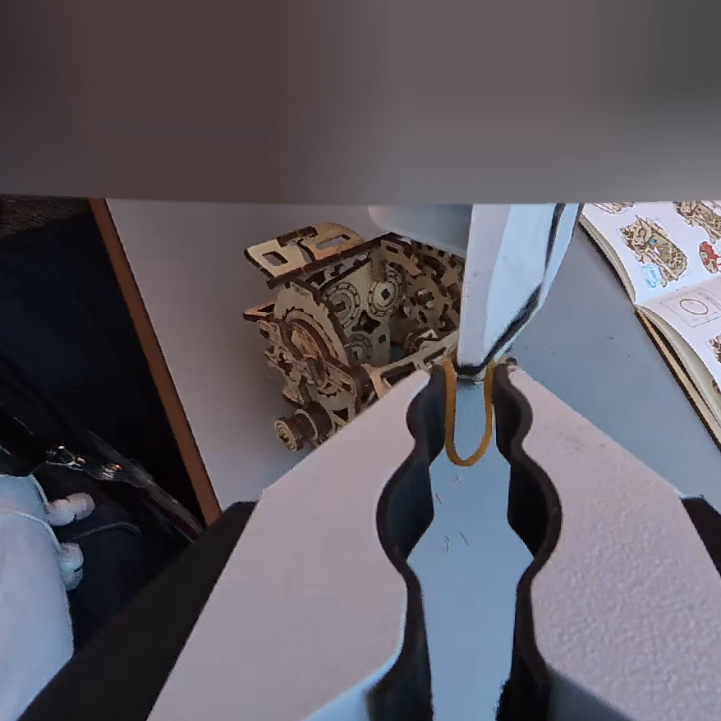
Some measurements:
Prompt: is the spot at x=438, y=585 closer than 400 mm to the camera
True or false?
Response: True.

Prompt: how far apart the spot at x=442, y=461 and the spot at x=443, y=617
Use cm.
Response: ~6.6 cm

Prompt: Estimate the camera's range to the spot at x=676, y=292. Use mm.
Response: 380 mm.

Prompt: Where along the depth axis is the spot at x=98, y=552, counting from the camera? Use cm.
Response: Looks like 32.9 cm.

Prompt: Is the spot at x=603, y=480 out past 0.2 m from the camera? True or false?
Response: False.

